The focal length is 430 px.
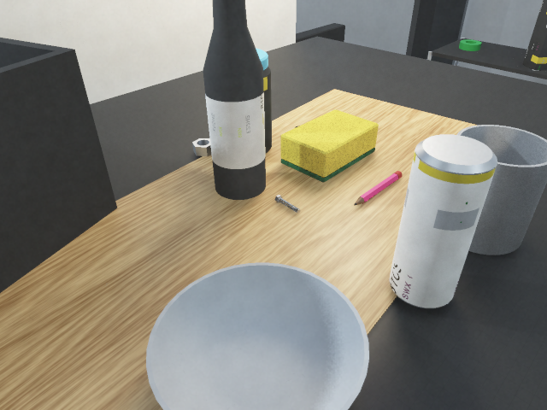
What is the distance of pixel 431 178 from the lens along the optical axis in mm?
285

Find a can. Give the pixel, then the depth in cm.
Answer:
(439, 218), 29.5 cm

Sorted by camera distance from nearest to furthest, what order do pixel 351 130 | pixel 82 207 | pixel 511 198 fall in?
pixel 511 198, pixel 82 207, pixel 351 130

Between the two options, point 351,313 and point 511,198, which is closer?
point 351,313

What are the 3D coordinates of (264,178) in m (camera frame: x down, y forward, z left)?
(-0.031, 0.490, 0.010)

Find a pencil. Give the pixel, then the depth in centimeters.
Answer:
(379, 188), 48.4 centimeters

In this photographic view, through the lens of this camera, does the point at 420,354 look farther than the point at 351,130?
No

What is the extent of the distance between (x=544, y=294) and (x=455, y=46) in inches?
48.57

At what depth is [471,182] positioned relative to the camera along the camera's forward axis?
0.905 ft

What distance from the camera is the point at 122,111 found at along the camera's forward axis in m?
0.699

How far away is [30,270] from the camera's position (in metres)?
0.390

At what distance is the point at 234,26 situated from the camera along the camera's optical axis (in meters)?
0.390

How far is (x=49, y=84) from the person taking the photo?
360 mm

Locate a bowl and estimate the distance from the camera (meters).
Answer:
[258,343], 0.318 meters

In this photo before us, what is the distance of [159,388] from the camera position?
25.5cm

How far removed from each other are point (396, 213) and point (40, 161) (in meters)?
0.347

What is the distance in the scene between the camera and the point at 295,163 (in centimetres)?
52.9

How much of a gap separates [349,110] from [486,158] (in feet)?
1.396

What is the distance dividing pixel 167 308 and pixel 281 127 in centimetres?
39.5

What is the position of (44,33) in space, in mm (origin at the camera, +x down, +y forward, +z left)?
(-283, 708, 379)

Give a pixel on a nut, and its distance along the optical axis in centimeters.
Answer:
(202, 147), 55.9 centimeters
